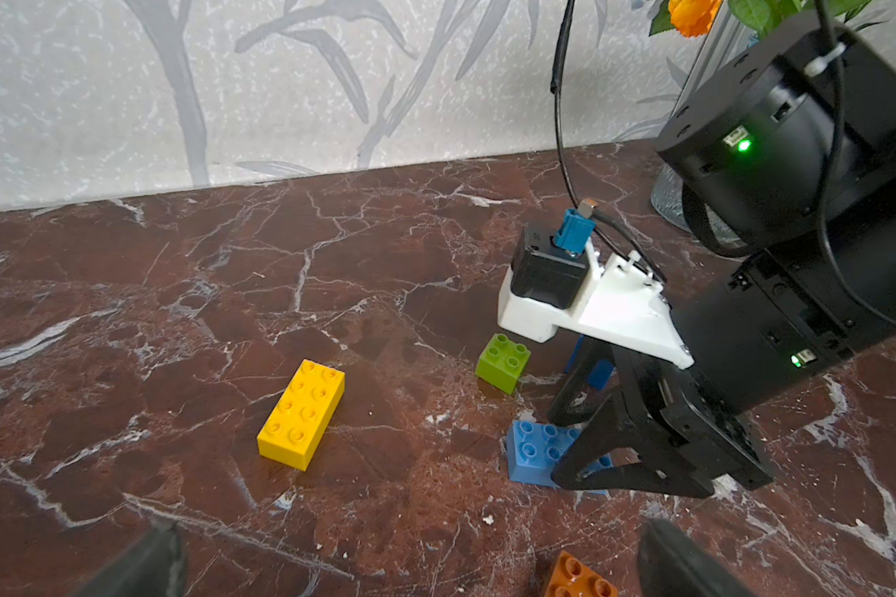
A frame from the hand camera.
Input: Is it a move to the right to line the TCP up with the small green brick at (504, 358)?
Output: yes
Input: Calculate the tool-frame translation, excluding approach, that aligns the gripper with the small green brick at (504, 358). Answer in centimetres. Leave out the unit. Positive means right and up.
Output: 7.2, -11.6
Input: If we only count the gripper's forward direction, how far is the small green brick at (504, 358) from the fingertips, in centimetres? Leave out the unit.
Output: 22.6
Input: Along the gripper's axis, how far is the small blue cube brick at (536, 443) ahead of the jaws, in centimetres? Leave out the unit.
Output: 16.1
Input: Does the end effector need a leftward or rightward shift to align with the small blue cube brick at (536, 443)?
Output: right
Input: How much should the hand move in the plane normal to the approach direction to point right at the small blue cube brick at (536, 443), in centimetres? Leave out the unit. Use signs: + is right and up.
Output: 8.3, -13.3
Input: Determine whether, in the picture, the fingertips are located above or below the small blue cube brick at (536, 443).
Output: below
